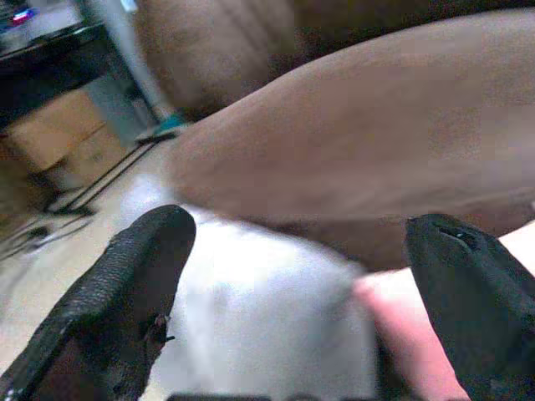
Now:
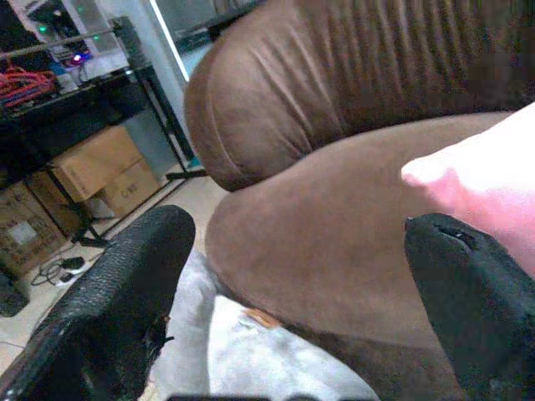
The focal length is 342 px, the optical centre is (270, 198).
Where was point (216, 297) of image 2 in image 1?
hidden
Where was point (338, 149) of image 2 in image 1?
[298, 69]
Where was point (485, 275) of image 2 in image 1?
on the gripper
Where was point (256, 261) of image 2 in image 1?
[212, 170]
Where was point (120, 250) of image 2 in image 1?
on the gripper
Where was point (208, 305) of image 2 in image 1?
hidden
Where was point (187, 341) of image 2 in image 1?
hidden
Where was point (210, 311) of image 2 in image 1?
hidden
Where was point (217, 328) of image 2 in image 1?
hidden
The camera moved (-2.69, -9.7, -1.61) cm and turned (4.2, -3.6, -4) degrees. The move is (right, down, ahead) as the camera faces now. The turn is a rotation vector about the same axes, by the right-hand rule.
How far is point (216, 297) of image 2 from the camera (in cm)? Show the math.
In image 1: hidden, so can't triangulate
Estimated depth ≈ 47.8 cm
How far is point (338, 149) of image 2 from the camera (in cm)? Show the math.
In image 1: (298, 69)
Lens distortion: small
Without the rotation = (298, 69) rotated by (-4.2, 3.6, 4) degrees = (327, 99)
Parallax in y = 99 - 149 = -50 px
Pixels from centre = 99 - 198 = -99 px
Depth = (focal length × move down - pixels from centre × move ahead) / parallax = (342 × (-9.7) - (-99) × (-1.61)) / (-50) = (-3317.4 - 159.39) / (-50) = -3476.79 / (-50) = 69.5 cm
